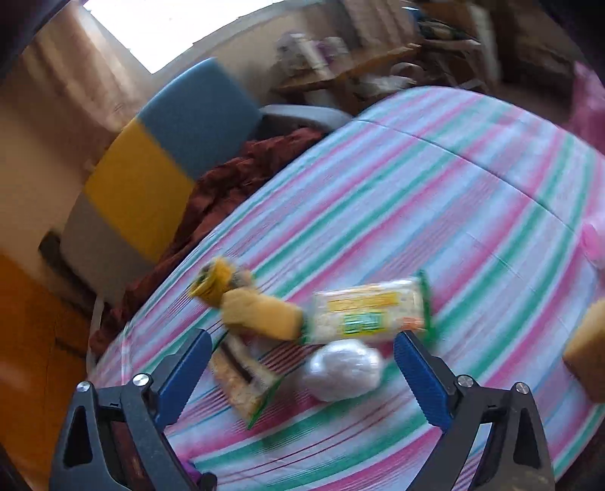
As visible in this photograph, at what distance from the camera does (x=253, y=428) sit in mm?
178

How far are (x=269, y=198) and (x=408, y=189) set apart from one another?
214 mm

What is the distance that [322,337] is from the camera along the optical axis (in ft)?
0.595

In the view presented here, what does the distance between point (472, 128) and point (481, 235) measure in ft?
0.685

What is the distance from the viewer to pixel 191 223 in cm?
49.7

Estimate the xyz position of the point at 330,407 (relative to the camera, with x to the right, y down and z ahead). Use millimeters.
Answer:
(24, 117, 162)

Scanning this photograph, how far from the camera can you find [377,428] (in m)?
0.135

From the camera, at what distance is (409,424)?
0.125 meters

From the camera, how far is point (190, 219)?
501mm

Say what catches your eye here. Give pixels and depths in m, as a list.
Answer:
- yellow sponge (261,314): 0.169 m
- white plastic ball (342,370): 0.141 m

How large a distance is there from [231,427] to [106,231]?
0.959 m

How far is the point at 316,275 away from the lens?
0.242 meters

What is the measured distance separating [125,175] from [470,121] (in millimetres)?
1035

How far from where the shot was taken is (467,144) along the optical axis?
0.743ft

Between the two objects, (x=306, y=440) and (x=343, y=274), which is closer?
(x=306, y=440)

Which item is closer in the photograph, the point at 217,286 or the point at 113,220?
the point at 217,286

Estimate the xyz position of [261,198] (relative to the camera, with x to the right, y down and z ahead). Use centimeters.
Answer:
(-6.6, -10.9, 37.4)

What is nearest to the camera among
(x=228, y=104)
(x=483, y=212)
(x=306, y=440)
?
(x=306, y=440)
